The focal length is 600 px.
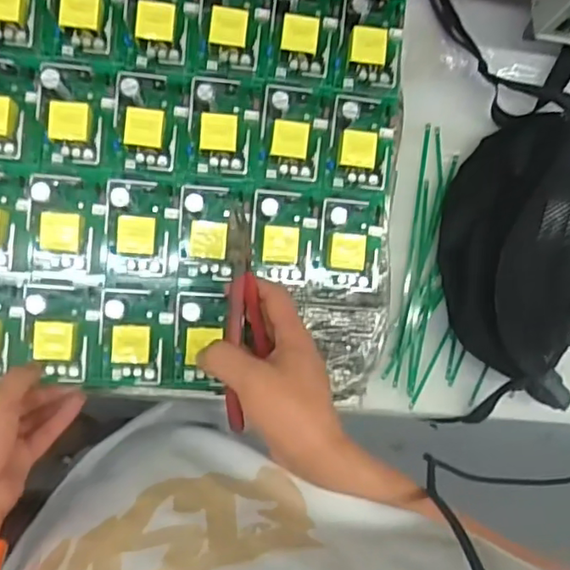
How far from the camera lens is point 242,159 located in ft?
1.599

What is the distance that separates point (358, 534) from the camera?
1.128 ft

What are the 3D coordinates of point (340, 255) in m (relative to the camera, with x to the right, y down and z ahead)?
(0.047, -0.025, 0.504)

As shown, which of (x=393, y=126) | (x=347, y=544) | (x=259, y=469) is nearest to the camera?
(x=347, y=544)

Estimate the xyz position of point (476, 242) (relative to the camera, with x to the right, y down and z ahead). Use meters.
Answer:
(0.200, -0.045, 0.626)

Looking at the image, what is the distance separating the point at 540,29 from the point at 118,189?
1.479 feet

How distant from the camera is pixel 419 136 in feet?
2.150

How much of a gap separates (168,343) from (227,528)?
0.190 meters

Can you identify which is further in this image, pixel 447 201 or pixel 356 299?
pixel 447 201

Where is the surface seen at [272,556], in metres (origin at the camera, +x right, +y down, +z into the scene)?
(-0.006, 0.143, 0.311)

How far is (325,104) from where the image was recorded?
0.512m

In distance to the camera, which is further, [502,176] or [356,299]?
[502,176]

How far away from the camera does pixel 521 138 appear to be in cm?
63.7

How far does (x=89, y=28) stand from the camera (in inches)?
18.52

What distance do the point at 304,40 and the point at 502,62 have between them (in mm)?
303

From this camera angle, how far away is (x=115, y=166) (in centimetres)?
49.2

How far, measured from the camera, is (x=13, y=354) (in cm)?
46.4

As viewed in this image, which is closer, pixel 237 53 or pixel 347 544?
pixel 347 544

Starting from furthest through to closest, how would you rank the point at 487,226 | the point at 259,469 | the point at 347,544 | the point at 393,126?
the point at 487,226, the point at 393,126, the point at 259,469, the point at 347,544

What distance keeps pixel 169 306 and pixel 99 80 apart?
0.626 ft

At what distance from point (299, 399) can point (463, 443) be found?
0.484m

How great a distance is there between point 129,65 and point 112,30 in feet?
0.095

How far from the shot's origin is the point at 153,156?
0.481m
